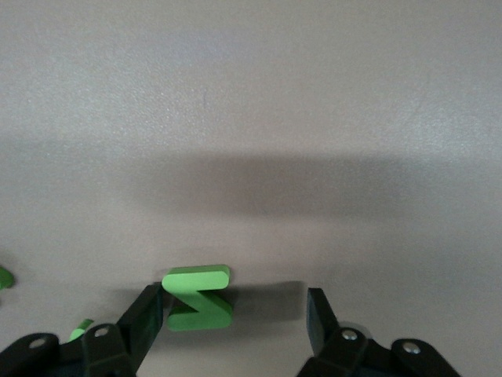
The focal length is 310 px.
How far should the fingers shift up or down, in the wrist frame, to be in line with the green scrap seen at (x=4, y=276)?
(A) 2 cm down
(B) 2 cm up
B
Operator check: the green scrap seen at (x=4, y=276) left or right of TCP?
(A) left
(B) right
A
